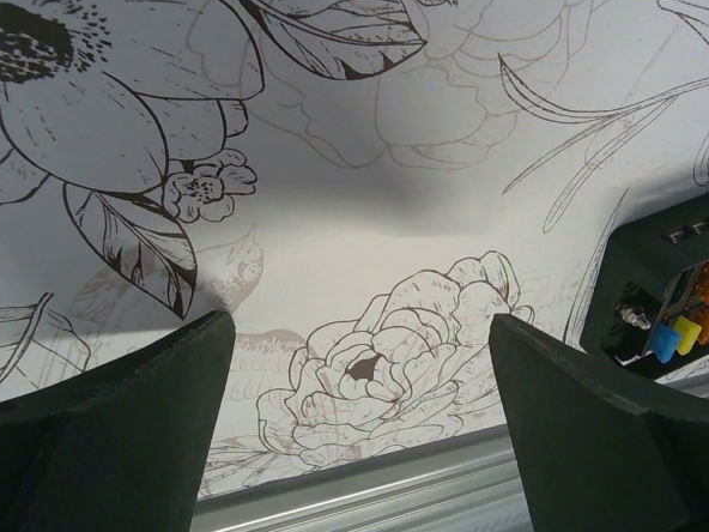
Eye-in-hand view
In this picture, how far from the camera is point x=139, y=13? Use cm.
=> 9.8 centimeters
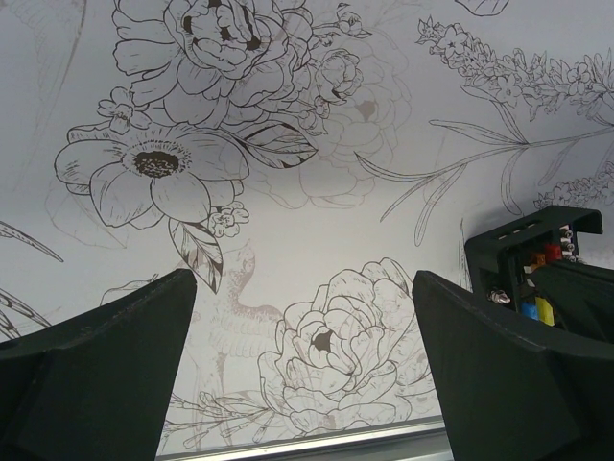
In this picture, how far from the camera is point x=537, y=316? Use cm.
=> 26.1 centimeters
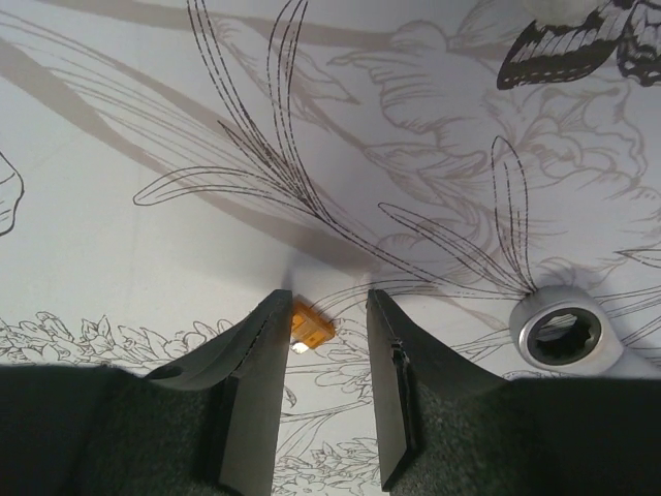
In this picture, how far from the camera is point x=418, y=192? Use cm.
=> 13.4 centimeters
